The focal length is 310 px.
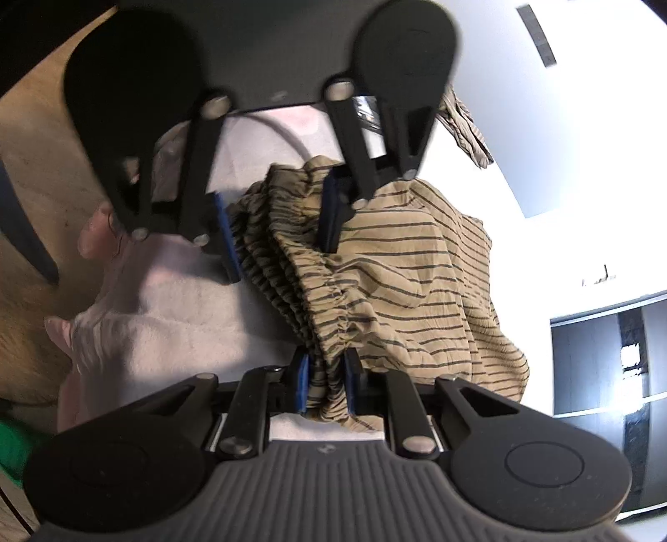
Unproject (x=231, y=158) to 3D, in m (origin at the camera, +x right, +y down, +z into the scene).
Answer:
(-0.064, -0.081, 0.187)

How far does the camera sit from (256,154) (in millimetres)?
202

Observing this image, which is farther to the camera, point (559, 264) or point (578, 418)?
point (559, 264)

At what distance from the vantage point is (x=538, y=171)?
76.33 inches

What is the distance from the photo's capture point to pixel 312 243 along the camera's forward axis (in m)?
0.157

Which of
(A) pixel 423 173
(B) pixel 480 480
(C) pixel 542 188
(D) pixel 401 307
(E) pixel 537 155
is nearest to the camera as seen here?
(B) pixel 480 480

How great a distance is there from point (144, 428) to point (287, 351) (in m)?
0.127

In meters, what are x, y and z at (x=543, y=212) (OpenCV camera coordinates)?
(1.997, -0.650, 2.370)

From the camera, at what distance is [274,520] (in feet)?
0.121

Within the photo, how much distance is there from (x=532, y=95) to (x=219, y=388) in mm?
2184

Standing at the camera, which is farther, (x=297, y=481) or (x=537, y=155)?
(x=537, y=155)

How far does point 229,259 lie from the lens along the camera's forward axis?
149 mm

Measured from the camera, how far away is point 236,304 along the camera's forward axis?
0.167 m

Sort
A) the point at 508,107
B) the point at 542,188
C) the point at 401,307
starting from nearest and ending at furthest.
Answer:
1. the point at 401,307
2. the point at 508,107
3. the point at 542,188

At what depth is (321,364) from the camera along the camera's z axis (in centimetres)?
13.5

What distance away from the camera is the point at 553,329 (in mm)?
2149

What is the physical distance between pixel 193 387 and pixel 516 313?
79.2 cm

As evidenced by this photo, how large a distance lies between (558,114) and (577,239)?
1.221 meters

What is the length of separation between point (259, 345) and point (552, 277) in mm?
2872

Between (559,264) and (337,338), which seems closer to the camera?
(337,338)

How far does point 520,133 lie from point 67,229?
2.432 meters

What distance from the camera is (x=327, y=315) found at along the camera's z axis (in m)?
0.137

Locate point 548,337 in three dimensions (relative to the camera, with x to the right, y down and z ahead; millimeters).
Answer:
(1062, 263, 1229)
